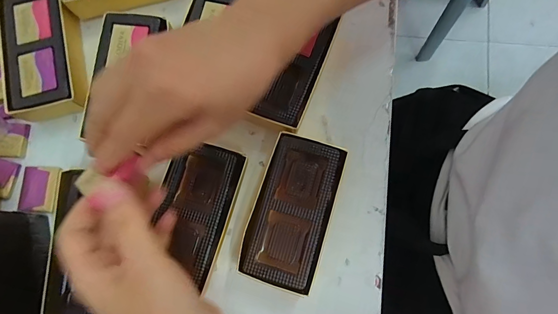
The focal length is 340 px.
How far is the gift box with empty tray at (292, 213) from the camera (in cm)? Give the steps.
Endpoints: (314, 140), (270, 285)
Actual size: about 12.3 cm
Apparent size = sqrt((314 - 270)^2 + (285 - 140)^2) = 152 px
Distance from the camera = focal length * actual size / apparent size = 340 * 12.3 / 152 = 27.5 cm
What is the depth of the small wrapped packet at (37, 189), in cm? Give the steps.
Endpoints: (44, 166), (35, 211)
Actual size: about 4.1 cm
Apparent size = sqrt((44 - 35)^2 + (211 - 166)^2) = 46 px
Distance from the camera = focal length * actual size / apparent size = 340 * 4.1 / 46 = 30.3 cm
